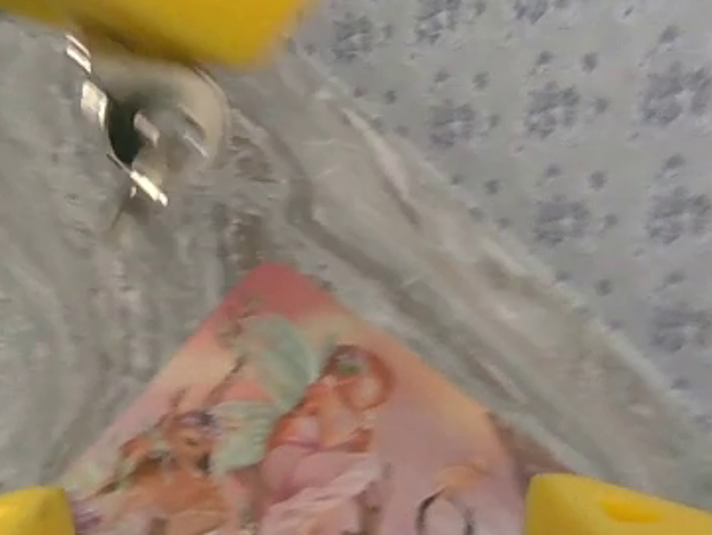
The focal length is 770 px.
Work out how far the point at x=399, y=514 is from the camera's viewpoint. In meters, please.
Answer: 0.325 meters or so.
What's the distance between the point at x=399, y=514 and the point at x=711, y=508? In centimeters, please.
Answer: ~30.6 centimeters
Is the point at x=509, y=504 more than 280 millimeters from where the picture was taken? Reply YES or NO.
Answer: YES
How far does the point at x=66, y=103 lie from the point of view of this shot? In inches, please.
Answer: I'd estimate 20.0 inches.
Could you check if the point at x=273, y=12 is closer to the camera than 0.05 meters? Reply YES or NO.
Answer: NO
